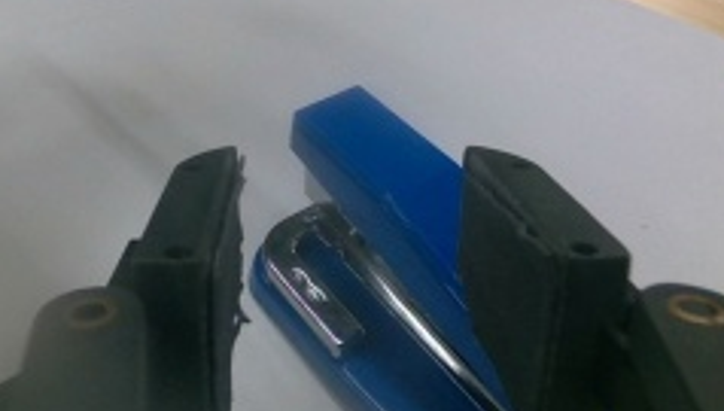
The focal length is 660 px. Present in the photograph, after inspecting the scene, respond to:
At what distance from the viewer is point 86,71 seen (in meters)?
0.290

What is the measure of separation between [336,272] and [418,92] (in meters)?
0.127

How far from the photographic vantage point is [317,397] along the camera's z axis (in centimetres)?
17.8

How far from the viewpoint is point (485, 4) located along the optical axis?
1.137 ft

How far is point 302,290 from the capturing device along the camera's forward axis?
0.601 ft

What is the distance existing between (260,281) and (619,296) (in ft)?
0.443

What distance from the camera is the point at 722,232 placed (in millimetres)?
231

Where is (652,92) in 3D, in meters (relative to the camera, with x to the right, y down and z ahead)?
(0.122, -0.048, 0.290)

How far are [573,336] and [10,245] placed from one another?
0.197m

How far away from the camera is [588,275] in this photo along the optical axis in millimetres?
71

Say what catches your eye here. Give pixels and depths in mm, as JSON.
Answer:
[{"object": "stapler", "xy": [393, 254], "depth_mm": 158}]

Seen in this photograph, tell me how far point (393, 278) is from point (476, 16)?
20.6 cm

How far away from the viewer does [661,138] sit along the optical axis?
0.876 ft

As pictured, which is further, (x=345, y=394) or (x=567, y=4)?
(x=567, y=4)

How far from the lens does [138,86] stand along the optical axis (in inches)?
11.10

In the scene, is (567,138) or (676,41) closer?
(567,138)

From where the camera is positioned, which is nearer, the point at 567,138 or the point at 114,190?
the point at 114,190

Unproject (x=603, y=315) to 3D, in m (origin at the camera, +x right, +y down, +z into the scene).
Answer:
(0.025, 0.011, 0.073)
